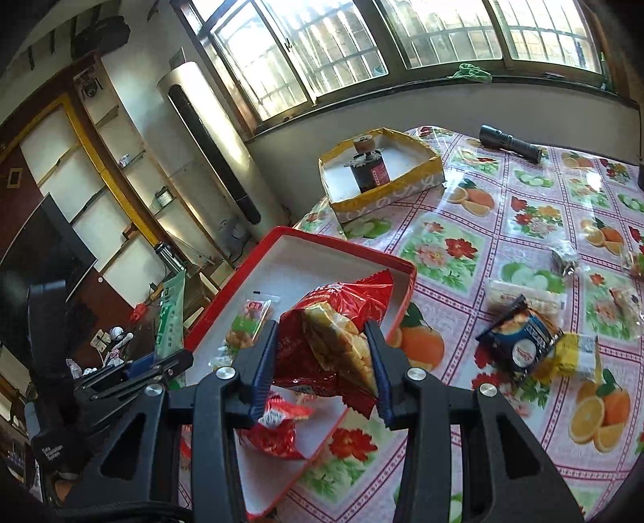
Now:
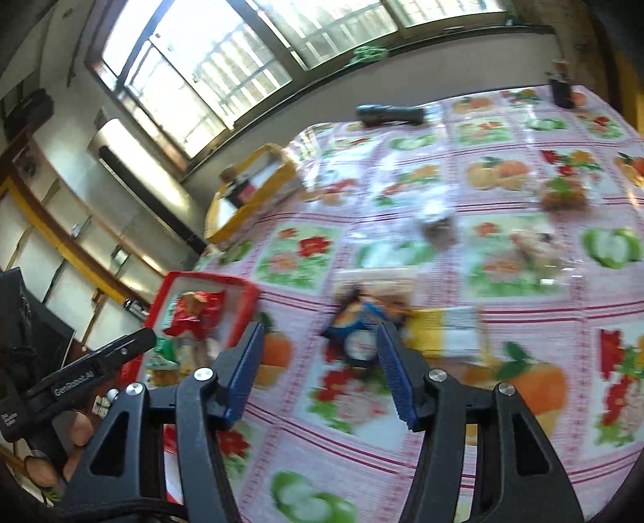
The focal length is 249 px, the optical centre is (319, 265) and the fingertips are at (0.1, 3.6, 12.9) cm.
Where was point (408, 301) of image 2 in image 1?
[553, 322]
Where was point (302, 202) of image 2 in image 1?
[442, 200]
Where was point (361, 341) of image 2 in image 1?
[524, 350]
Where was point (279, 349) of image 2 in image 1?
[430, 345]
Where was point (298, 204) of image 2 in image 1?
[438, 200]
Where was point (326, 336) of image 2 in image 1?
[479, 340]
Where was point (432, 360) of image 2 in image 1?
[568, 373]
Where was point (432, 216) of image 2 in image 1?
[568, 256]
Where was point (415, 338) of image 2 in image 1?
[560, 354]
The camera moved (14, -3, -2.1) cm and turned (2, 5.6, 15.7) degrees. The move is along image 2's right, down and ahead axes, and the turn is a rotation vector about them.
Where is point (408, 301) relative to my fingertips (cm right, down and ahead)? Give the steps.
Match in image 1: (553, 322)
Lens distortion: too large to triangulate
Estimated depth ≈ 18.4 cm
Right of the camera ≈ 7.0 cm
Down from the camera ≈ 2.8 cm
From the fingertips = (right, down, depth) − fingertips = (7.0, 2.8, 18.4) − (0.1, 3.6, 12.9) = (6.9, -0.8, 5.5) cm
Between the fingers? no
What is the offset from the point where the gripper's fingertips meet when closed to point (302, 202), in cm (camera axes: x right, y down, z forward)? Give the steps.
Match in image 1: (442, 200)
Lens distortion: too large to triangulate
Estimated depth ≈ 35.4 cm
Right of the camera ≈ -2.5 cm
Down from the camera ≈ -9.1 cm
From the fingertips = (right, down, depth) − fingertips = (-2.5, -9.1, 35.4) − (0.1, 3.6, 12.9) = (-2.6, -12.7, 22.5) cm
Between the fingers? no
